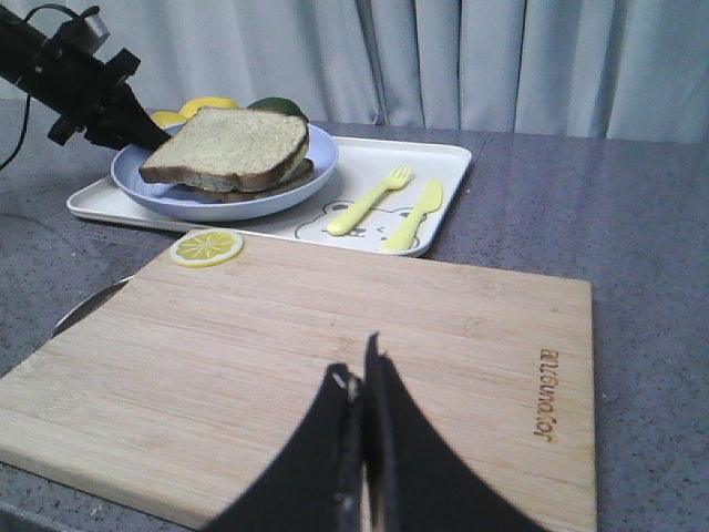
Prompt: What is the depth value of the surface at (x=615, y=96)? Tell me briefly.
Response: The surface at (x=615, y=96) sits about 65.6 centimeters away.

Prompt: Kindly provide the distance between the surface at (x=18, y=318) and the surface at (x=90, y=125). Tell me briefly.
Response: About 22.2 centimeters.

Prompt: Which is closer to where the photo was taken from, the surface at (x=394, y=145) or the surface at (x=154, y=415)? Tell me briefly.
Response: Pretty sure it's the surface at (x=154, y=415).

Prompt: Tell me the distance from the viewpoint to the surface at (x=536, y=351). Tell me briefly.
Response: Maybe 32.3 centimeters.

